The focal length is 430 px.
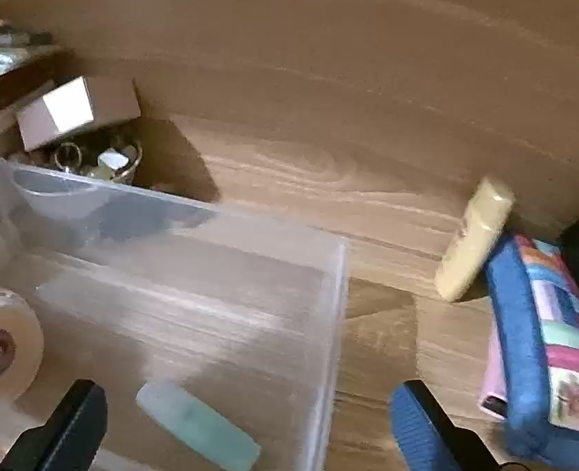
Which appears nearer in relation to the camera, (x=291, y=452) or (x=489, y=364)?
(x=291, y=452)

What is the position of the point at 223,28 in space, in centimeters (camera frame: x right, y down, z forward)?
(-4.4, -15.2, 28.4)

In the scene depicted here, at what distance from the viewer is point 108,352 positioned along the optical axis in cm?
23.6

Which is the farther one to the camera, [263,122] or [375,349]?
[263,122]

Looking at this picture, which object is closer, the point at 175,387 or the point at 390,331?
the point at 175,387

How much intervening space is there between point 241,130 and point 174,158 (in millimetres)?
67

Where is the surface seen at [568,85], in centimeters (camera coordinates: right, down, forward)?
(20.6, -11.4, 25.3)

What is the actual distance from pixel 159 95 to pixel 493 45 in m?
0.256

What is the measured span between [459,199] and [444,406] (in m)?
0.163

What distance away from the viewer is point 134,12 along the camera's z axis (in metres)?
0.283

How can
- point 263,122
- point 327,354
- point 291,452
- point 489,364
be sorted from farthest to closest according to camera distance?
point 263,122
point 489,364
point 291,452
point 327,354

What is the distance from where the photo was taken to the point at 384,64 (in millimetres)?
281

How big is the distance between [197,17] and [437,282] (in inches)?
10.83

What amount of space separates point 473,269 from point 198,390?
0.210 meters

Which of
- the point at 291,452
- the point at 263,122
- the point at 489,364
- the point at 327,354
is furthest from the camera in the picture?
the point at 263,122

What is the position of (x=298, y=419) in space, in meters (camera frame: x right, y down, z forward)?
(0.007, 0.103, 0.226)

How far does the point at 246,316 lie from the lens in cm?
27.9

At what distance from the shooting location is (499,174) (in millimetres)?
307

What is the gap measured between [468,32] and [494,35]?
1.9 cm

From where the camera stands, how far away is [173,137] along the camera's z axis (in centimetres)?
34.2

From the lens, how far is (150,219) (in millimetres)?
254

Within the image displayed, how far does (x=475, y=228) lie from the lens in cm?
28.5

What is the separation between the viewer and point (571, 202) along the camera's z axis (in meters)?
0.302
